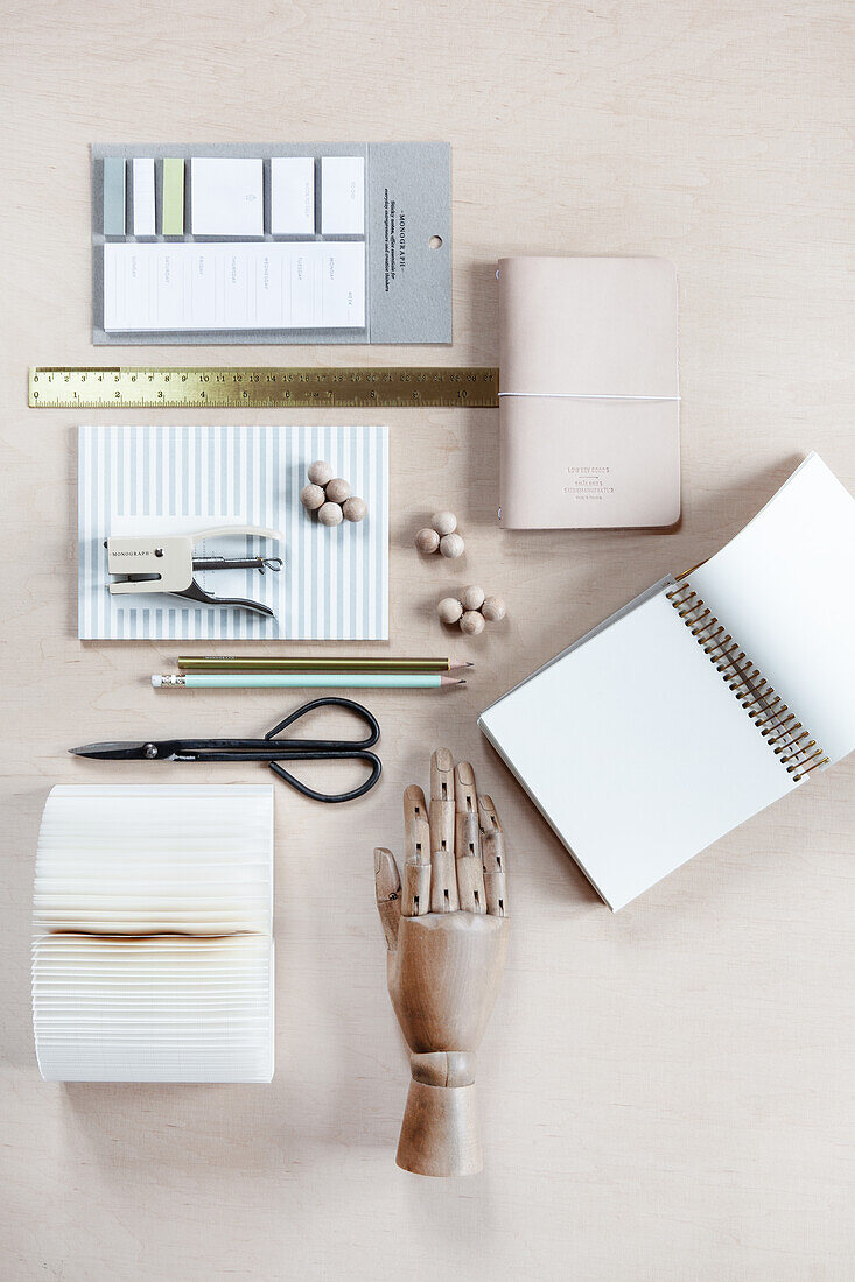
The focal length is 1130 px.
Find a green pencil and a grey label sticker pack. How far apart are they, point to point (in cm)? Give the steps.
Green pencil: at (308, 680), depth ≈ 67.3 cm
Grey label sticker pack: at (271, 242), depth ≈ 68.7 cm
Difference in the image plane ≈ 26.7 cm
Depth difference = 68.7 − 67.3 = 1.4 cm
Straight-line distance = √(difference in the image plane² + depth difference²) = √(26.7² + 1.4²) = 26.7 cm
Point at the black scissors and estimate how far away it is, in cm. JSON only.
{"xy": [263, 748], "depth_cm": 67.6}
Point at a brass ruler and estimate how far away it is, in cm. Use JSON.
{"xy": [257, 388], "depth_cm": 68.7}
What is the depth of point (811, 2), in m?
0.689
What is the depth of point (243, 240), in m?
0.687
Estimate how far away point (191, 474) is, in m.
0.684
